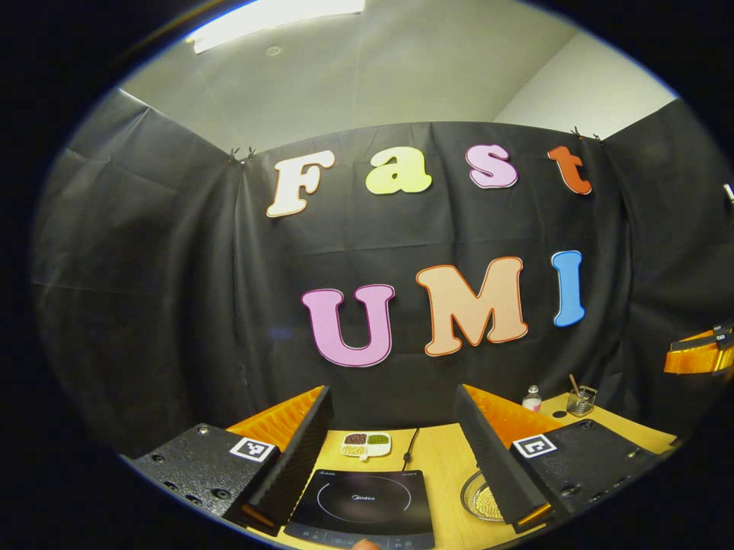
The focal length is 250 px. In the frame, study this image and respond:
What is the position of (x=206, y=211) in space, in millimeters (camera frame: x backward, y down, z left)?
(-729, -264, 597)

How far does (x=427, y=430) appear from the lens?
656mm

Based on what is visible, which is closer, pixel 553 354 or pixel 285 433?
pixel 285 433

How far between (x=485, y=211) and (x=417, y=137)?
0.428 metres

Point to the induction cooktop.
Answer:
(363, 501)

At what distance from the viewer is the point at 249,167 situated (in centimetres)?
91.9

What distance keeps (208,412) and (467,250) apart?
3.436 feet

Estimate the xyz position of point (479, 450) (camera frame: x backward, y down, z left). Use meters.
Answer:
(-0.079, 0.097, -0.052)

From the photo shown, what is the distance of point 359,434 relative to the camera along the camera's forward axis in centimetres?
66.2

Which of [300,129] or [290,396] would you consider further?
[300,129]

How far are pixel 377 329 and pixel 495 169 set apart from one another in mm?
749

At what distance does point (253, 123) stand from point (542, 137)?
205.3 centimetres

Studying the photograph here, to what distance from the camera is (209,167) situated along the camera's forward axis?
0.733 meters

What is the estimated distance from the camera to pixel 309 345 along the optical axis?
2.496 feet

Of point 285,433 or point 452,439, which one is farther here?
point 452,439

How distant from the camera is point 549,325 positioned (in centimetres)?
63.0

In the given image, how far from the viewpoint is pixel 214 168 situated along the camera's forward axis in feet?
2.489

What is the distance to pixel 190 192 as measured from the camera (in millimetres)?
652
